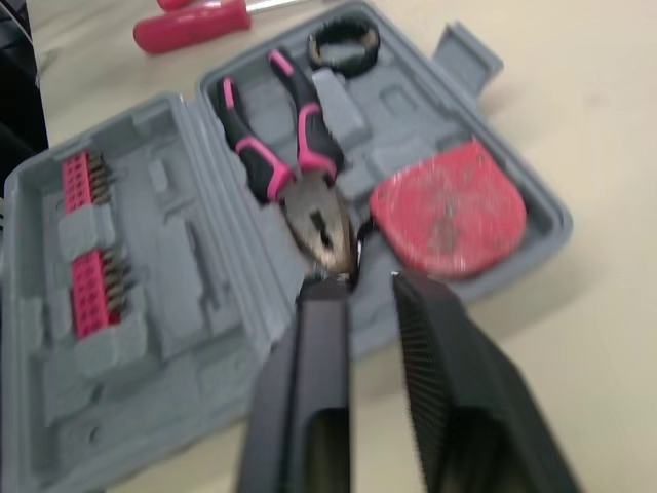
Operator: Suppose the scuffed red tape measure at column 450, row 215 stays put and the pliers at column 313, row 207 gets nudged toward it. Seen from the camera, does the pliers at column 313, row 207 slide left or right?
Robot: right
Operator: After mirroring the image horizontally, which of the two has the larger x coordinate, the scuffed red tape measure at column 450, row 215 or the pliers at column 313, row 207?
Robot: the pliers
